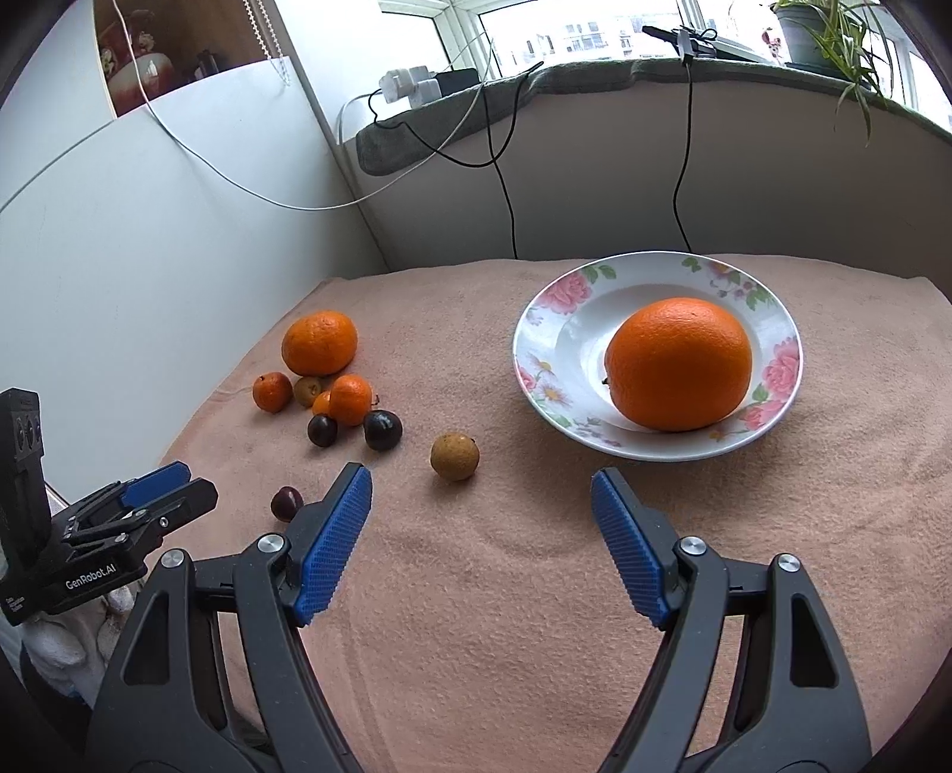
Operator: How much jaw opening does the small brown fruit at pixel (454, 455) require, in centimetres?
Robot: 2.6 centimetres
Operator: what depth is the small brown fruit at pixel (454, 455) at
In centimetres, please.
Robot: 18.8 centimetres
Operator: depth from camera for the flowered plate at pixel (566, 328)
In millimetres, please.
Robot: 238 millimetres
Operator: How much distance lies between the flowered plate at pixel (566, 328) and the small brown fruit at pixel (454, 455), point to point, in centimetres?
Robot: 11.4 centimetres
